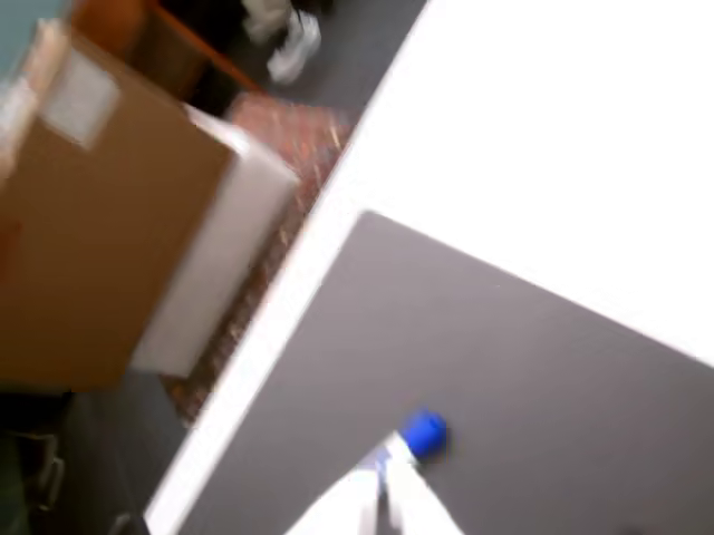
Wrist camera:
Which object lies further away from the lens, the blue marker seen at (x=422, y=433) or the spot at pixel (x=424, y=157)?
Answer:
spot at pixel (x=424, y=157)
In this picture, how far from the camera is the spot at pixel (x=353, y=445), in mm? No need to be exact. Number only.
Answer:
294
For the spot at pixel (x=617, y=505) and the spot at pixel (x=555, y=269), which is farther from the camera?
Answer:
spot at pixel (x=555, y=269)
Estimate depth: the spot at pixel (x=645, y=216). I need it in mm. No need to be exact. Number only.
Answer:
216
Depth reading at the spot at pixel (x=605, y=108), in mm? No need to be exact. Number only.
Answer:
243
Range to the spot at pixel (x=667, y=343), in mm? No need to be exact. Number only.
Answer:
196
